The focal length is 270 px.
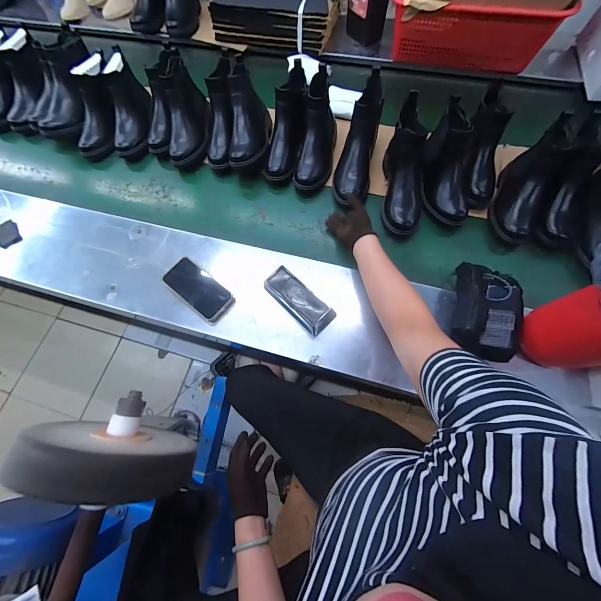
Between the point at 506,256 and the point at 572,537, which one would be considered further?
the point at 506,256

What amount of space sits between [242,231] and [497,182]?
65.4 centimetres

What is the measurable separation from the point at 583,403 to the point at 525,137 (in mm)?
688

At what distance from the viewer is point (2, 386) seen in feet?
4.349

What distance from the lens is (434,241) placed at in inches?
25.86

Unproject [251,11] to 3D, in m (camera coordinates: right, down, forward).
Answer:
(-0.151, -0.887, 0.835)

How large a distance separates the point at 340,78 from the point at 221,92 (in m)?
0.426

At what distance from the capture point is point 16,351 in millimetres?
1380

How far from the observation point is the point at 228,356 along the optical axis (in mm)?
1085

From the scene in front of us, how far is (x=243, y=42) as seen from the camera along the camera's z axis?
36.01 inches

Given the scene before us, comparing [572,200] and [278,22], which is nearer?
[572,200]

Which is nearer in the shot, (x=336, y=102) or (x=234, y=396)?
(x=234, y=396)

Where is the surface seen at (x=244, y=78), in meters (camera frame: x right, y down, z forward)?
(-0.141, -0.560, 0.685)

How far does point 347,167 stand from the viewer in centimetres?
67.9

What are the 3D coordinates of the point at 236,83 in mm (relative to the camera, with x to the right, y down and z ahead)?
(-158, -540, 677)

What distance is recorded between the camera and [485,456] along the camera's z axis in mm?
195

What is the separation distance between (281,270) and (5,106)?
109.1cm

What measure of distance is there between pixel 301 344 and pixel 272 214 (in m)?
0.356

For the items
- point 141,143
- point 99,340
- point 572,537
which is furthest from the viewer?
point 99,340

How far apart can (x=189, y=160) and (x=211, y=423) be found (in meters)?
0.796

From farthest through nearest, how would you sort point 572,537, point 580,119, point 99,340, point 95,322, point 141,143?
point 99,340
point 95,322
point 141,143
point 580,119
point 572,537

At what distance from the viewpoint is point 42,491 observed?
353 millimetres

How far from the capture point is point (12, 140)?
3.017 feet
